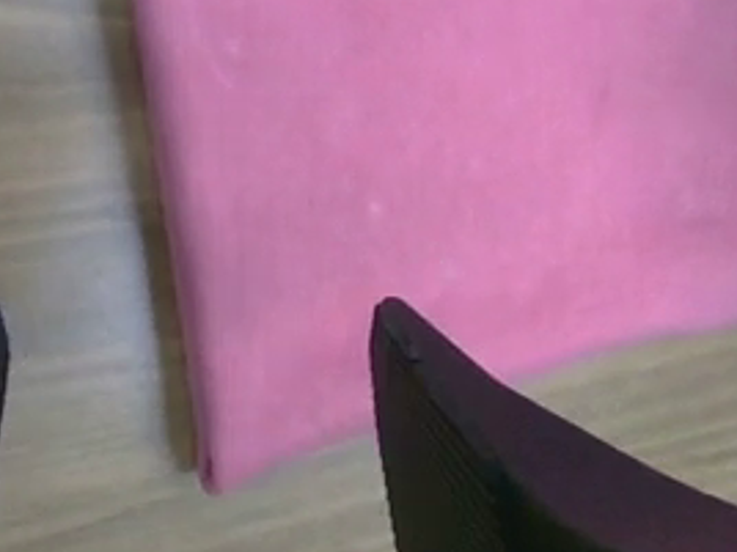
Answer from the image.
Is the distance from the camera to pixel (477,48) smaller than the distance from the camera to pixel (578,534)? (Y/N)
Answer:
N
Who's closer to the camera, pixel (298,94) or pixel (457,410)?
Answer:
pixel (457,410)
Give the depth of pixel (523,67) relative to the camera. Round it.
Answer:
25 centimeters
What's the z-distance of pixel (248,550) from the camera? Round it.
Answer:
24 centimeters
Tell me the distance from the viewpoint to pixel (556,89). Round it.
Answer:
25 centimeters
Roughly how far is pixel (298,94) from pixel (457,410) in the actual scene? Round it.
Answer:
13 centimeters
